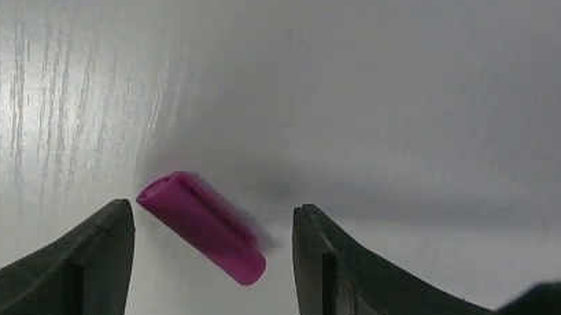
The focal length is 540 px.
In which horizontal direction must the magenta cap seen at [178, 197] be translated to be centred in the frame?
Right.

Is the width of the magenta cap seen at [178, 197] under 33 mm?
Yes.

